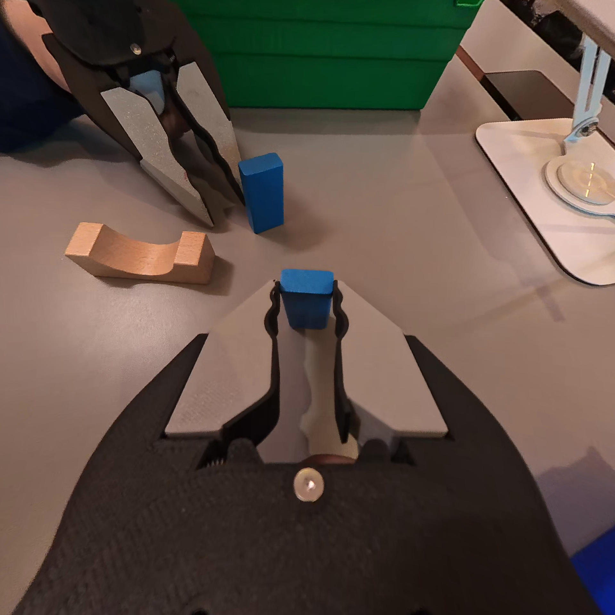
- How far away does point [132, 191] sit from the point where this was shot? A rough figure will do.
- 240 mm
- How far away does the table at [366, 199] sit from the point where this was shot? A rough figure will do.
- 258 mm
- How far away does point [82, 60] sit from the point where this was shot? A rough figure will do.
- 158 mm
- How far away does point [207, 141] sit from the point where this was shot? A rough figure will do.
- 209 mm
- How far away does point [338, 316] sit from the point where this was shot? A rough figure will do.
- 107 mm
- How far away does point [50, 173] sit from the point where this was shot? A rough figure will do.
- 242 mm
